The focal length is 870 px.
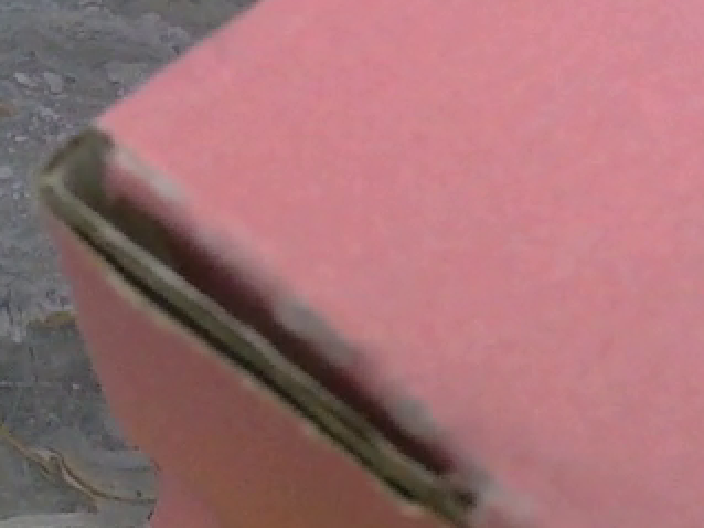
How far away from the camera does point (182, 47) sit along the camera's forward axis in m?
0.189

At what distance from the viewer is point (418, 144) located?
0.154ft

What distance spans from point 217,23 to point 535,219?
0.164 metres

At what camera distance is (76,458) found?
149mm

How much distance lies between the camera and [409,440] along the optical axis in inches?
1.57

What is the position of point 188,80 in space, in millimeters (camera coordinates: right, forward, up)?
(-9, 47, 10)

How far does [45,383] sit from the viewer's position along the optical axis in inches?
6.00

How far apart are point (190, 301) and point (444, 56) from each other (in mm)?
20

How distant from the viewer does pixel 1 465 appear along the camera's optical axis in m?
0.145

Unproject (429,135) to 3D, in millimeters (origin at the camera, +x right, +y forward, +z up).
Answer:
(4, 47, 7)

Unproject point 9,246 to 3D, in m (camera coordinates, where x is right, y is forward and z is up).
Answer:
(-0.065, 0.161, 0.003)

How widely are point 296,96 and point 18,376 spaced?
0.400 feet

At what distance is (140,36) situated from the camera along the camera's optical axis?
18.8 centimetres

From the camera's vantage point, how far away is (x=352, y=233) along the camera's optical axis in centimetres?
4.3

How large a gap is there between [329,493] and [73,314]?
12.0cm

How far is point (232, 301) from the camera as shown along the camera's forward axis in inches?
1.74
